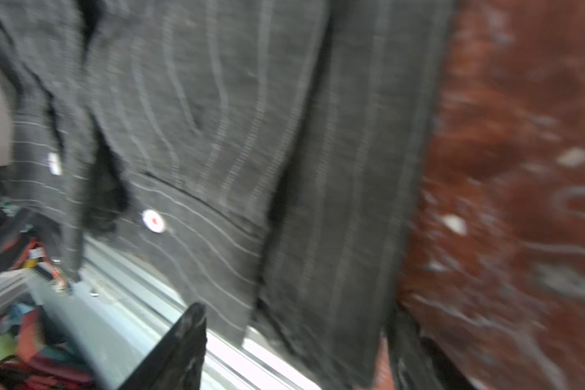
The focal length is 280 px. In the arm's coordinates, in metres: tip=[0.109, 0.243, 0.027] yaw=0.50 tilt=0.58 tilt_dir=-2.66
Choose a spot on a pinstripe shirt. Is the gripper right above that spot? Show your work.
Pinstripe shirt: at (219, 48)
Spot straight below the gripper: (300, 299)
Gap right in the image ~ -0.024 m
Gap up in the image ~ 0.078 m
Image right, in the arm's axes = (cos(yaw), sin(yaw)) = (cos(0.50), sin(0.50)) = (0.878, 0.479)
Image up, in the arm's axes = (-sin(yaw), cos(yaw)) = (-0.479, 0.878)
Move = gap right * image right + gap up * image up = -0.024 * (0.878, 0.479) + 0.078 * (-0.479, 0.878) = (-0.058, 0.057) m
Goal = tip + move = (0.109, 0.243) + (-0.058, 0.057) = (0.051, 0.300) m
Distance to move = sqrt((-0.058)**2 + 0.057**2) = 0.081 m
Lined up (within 0.02 m)? 0.081 >= 0.02, so no
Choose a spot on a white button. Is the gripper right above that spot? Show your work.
White button: at (153, 221)
Spot straight below the gripper: (300, 299)
Gap right in the image ~ -0.082 m
Gap up in the image ~ -0.001 m
Image right, in the arm's axes = (cos(yaw), sin(yaw)) = (cos(0.50), sin(0.50)) = (0.878, 0.479)
Image up, in the arm's axes = (-sin(yaw), cos(yaw)) = (-0.479, 0.878)
Move = gap right * image right + gap up * image up = -0.082 * (0.878, 0.479) + (-0.001) * (-0.479, 0.878) = (-0.072, -0.040) m
Goal = tip + move = (0.109, 0.243) + (-0.072, -0.040) = (0.037, 0.203) m
Distance to move = sqrt((-0.072)**2 + (-0.040)**2) = 0.082 m
Lined up (within 0.02 m)? 0.082 >= 0.02, so no
